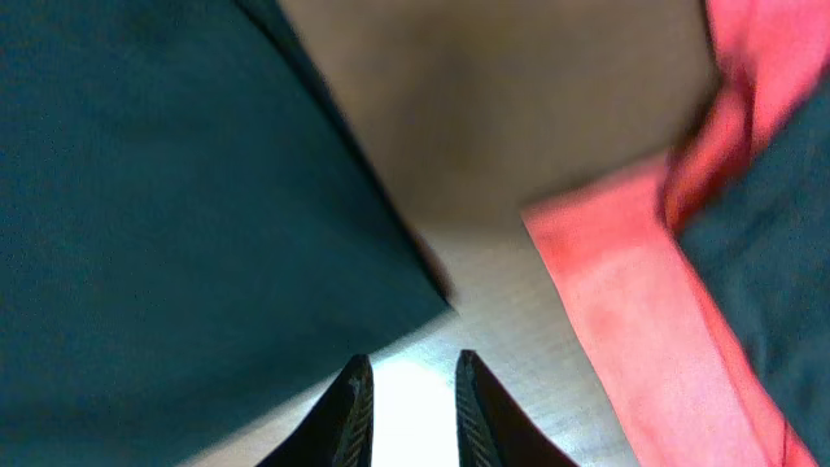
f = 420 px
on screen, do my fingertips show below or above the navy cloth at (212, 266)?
below

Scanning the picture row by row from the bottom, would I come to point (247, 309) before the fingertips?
no

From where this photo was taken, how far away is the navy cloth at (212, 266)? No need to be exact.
around 0.17 meters

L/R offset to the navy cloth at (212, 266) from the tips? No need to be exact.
left: 0.08 meters

